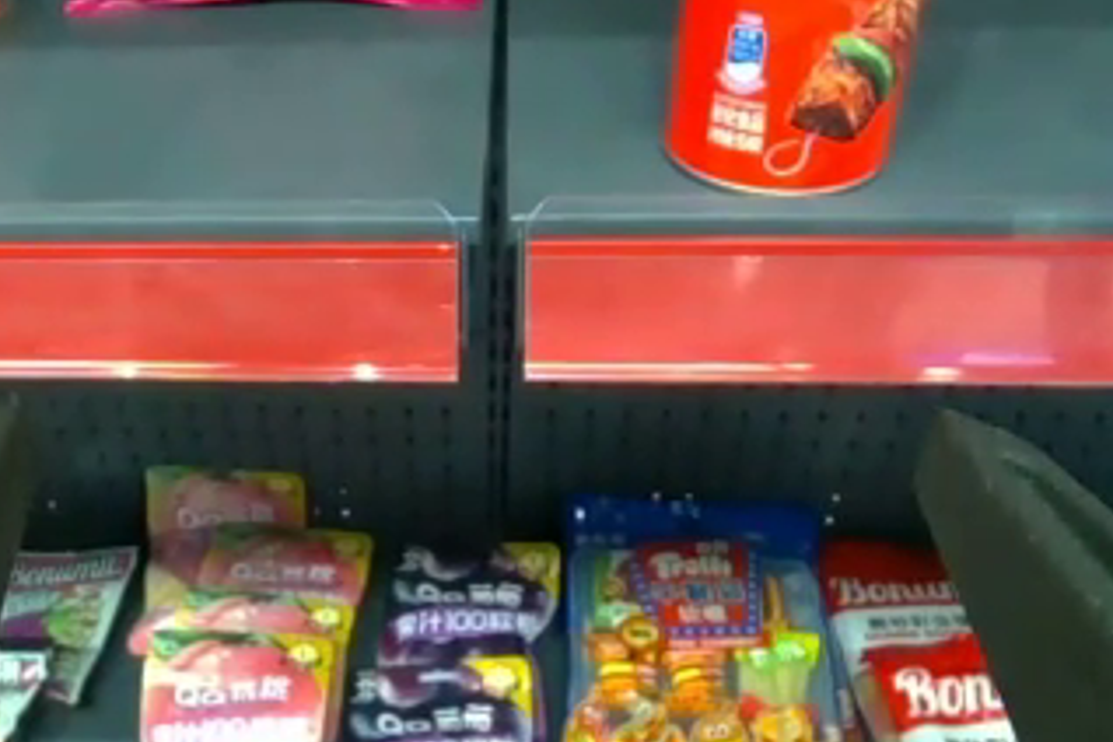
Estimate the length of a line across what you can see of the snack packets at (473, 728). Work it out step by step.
Physical size ≈ 11.8 cm
Opposite edges: (346, 721), (545, 733)
Apparent size = √((545 − 346)² + (733 − 721)²) = 199 px
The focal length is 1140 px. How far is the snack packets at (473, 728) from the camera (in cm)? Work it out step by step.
Distance from the camera = focal length × physical size ÷ apparent size = 1140 × 11.8 ÷ 199 = 67.6 cm
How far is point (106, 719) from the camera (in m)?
0.702
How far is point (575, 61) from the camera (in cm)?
40.7
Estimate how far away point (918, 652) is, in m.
0.668
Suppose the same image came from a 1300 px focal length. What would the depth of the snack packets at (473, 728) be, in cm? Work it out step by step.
Distance from the camera = focal length × physical size ÷ apparent size = 1300 × 11.8 ÷ 199 = 77.1 cm
